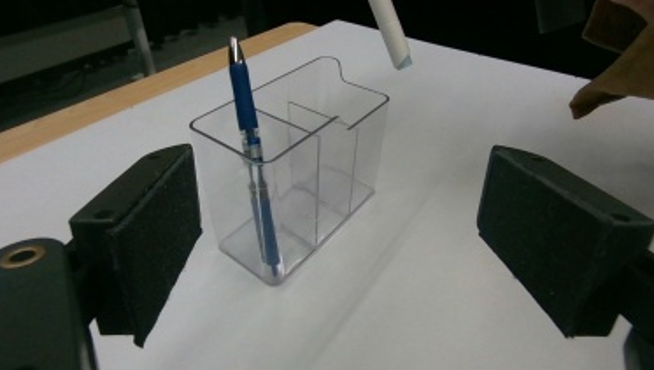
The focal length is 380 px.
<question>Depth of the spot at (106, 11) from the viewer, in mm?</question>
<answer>Looking through the camera, the spot at (106, 11) is about 1576 mm away.</answer>
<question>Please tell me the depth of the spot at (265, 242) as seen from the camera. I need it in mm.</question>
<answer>The spot at (265, 242) is at a depth of 224 mm.</answer>
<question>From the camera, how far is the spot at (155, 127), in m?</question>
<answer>Measured from the camera, the spot at (155, 127) is 0.392 m away.</answer>
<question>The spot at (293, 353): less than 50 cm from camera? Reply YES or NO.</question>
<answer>YES</answer>
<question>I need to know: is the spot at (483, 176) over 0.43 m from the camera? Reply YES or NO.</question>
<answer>NO</answer>
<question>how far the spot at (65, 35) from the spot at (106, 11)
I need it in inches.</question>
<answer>The straight-line distance between the spot at (65, 35) and the spot at (106, 11) is 7.9 in.</answer>
